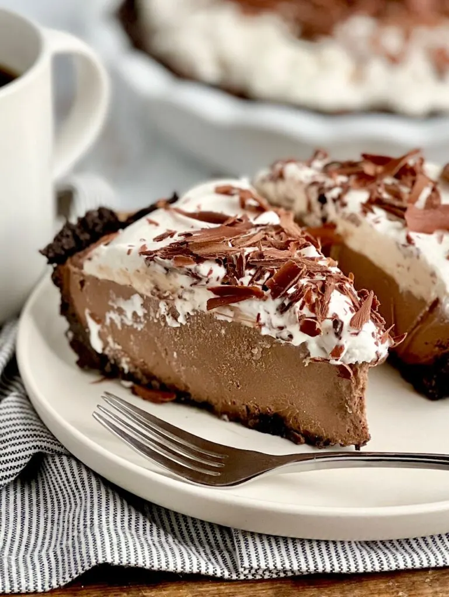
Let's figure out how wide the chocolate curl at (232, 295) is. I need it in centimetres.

0.5 cm

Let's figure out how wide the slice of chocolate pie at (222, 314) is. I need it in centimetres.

6.7 cm

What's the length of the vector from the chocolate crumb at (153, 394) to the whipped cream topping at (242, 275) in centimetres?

5.8 cm

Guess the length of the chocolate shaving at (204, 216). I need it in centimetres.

1.9 cm

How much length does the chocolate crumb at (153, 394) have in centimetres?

1.5 cm

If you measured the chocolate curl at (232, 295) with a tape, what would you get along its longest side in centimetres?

1.7 cm

